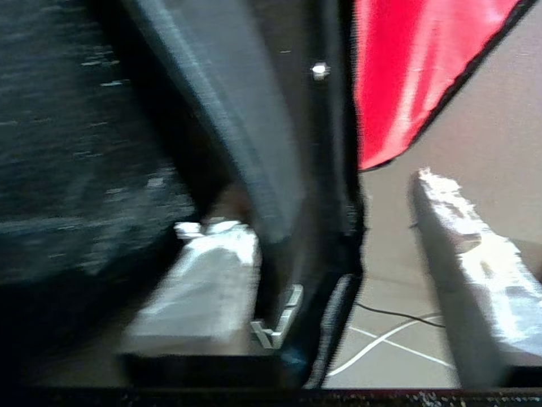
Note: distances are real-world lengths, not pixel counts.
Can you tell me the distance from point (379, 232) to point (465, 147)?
19.8cm

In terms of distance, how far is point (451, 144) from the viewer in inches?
14.22

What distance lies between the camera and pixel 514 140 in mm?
317

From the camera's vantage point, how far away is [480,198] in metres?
0.380

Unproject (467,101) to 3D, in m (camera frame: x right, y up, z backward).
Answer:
(0.183, 0.095, -0.322)

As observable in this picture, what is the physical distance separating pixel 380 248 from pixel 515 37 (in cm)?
34.0

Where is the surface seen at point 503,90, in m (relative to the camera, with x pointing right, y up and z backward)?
(0.201, 0.098, -0.297)

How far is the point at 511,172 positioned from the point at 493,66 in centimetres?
11.1

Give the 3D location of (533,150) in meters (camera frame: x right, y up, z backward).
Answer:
(0.241, 0.049, -0.312)

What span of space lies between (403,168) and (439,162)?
4.4 cm

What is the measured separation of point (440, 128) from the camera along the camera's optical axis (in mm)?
357

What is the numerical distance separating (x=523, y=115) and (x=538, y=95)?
0.021 metres

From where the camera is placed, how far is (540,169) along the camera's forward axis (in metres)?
0.319

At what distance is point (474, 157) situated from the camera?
13.95 inches

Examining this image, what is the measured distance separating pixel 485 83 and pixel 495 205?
141 millimetres

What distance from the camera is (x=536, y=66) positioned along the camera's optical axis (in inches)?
10.65

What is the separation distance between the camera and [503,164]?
33.9 cm

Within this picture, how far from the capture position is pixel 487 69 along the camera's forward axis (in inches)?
11.59
